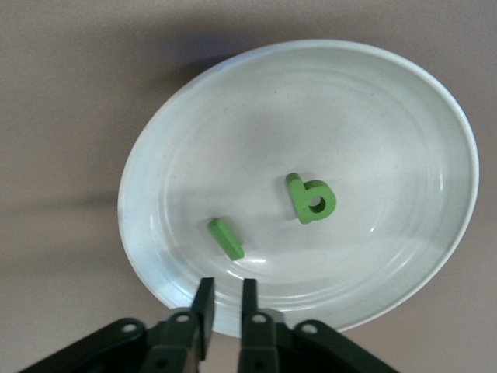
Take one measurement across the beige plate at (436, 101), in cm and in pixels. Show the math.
Real span ≈ 18.8 cm
Edge pixels: (118, 196), (478, 178)
Apparent span = √((478 - 118)² + (196 - 178)²) = 360 px
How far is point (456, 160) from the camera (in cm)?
15.9
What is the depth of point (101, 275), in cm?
21.4
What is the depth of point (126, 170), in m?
0.143
